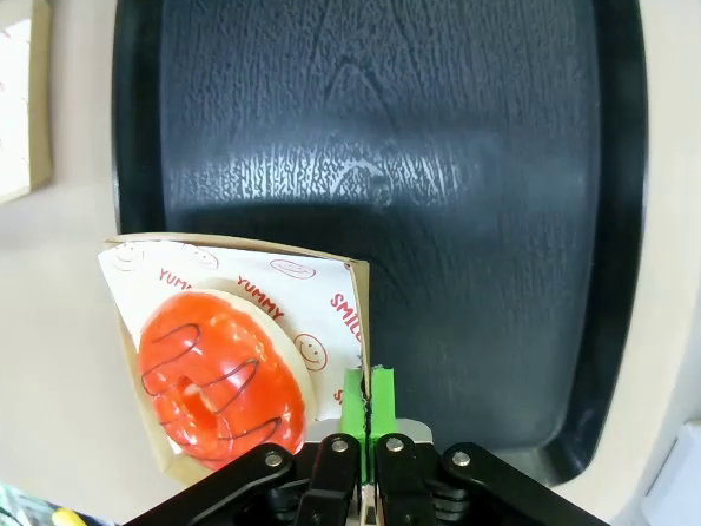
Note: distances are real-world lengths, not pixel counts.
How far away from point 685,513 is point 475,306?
1.71m

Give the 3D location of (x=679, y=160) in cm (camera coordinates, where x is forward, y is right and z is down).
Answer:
(21.0, 20.9, -6.8)

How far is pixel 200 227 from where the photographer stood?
0.765 ft

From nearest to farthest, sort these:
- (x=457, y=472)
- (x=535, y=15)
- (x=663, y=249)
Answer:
1. (x=457, y=472)
2. (x=535, y=15)
3. (x=663, y=249)

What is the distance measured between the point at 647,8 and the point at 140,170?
32.4 centimetres

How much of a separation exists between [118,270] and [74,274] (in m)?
0.13

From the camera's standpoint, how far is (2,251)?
25.2cm

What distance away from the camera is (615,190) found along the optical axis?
0.21 metres

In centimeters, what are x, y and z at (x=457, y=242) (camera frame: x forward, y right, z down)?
(22.8, 5.8, -1.1)

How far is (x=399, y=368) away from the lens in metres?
0.25

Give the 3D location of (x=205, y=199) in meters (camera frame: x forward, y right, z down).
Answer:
(0.229, -0.081, -0.036)

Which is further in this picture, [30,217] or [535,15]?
[30,217]

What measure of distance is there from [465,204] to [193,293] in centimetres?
14.6

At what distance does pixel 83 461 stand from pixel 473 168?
0.39 meters

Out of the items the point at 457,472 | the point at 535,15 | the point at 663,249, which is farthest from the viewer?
the point at 663,249

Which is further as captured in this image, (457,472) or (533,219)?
(533,219)

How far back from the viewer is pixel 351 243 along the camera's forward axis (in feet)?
0.76

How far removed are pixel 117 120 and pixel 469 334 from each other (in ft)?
0.76

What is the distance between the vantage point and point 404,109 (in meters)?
0.21

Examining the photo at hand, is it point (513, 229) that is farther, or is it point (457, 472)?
point (513, 229)

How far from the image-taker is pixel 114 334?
26.1 centimetres

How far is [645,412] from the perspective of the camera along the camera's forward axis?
255mm

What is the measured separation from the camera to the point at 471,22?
0.20 meters
